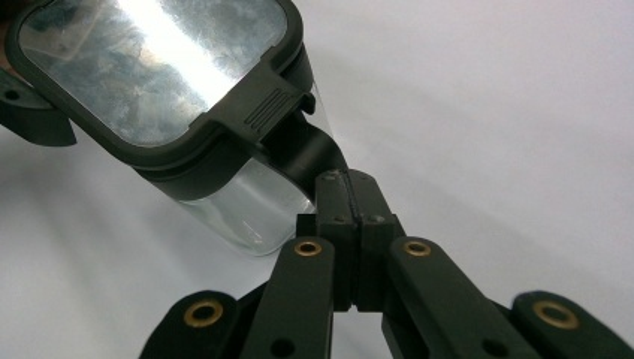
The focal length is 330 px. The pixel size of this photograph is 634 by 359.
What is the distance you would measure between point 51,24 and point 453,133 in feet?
0.599

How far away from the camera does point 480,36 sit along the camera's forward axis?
0.209 m

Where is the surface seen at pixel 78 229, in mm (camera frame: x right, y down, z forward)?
(-155, 33, 210)

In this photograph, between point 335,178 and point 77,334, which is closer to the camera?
point 335,178

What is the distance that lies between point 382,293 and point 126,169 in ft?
0.703

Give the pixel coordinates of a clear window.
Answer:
(150, 68)

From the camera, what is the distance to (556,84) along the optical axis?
17.6 cm

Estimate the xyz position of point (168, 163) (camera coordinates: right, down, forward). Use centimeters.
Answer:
(-4.7, -0.5, 10.4)

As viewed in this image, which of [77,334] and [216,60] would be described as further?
[77,334]

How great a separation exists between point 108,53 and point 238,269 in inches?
4.35

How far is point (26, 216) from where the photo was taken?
22.9 cm

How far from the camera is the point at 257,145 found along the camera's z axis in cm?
10.0

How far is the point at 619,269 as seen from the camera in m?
0.126

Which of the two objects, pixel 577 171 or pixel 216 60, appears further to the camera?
pixel 577 171

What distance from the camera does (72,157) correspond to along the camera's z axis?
25.0cm

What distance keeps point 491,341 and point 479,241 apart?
0.107 metres

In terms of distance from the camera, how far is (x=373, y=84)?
0.211 m

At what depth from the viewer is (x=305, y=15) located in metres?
0.272
